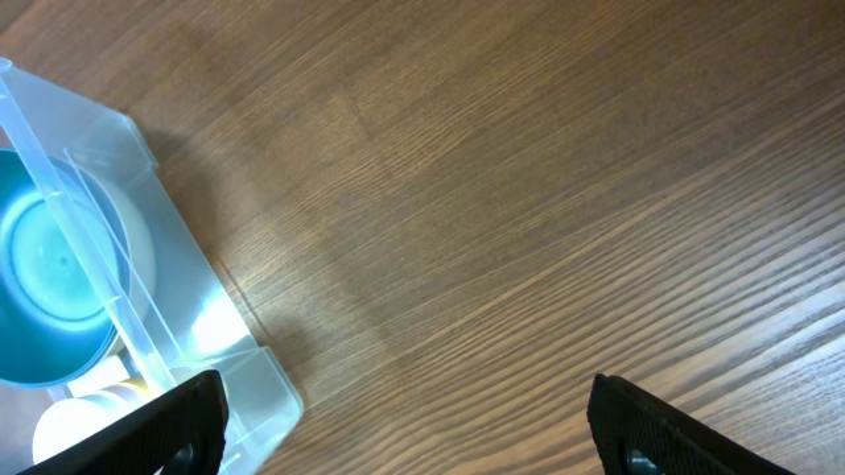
[INFO] lateral and vertical fingertip move to the container seen at (77, 144): left by 259 millimeters, up by 1 millimeter
